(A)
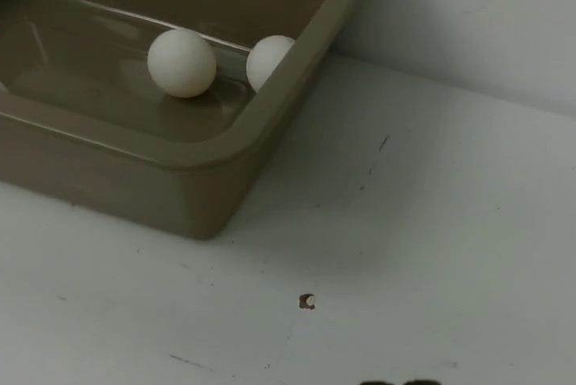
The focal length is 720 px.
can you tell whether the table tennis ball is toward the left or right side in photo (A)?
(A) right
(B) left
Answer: B
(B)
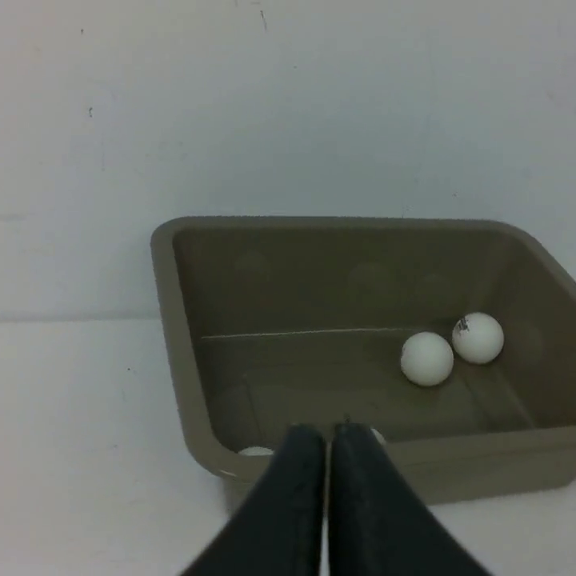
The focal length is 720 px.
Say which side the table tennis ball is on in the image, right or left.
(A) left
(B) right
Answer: B
